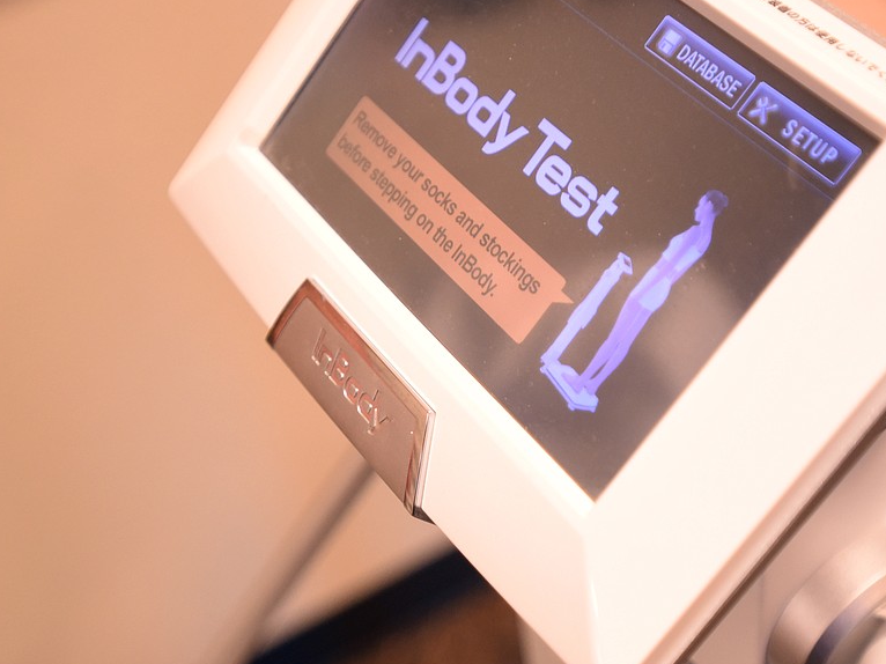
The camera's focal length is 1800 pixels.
What distance separates the metal nameplate plate from the camera? Answer: It's about 40.0 centimeters away.
